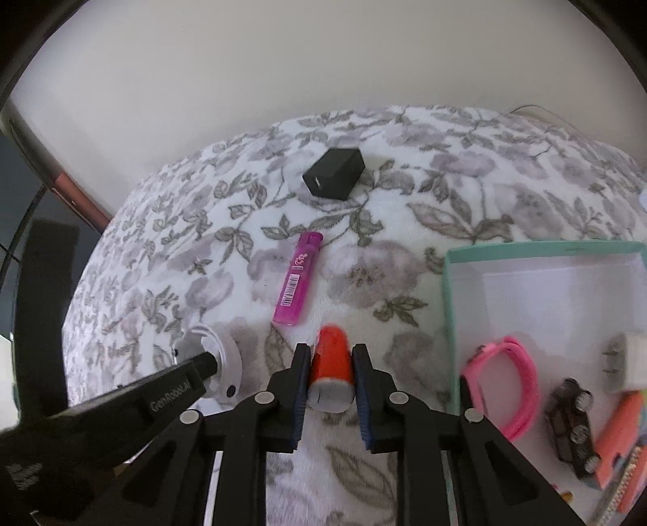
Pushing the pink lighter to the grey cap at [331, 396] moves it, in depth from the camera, closer
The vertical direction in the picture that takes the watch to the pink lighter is up.
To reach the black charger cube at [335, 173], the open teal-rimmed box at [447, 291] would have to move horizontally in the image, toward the left.
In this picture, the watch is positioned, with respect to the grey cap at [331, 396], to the left.
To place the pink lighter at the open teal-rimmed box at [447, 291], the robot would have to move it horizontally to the right in the image.
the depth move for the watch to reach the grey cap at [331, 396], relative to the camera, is closer
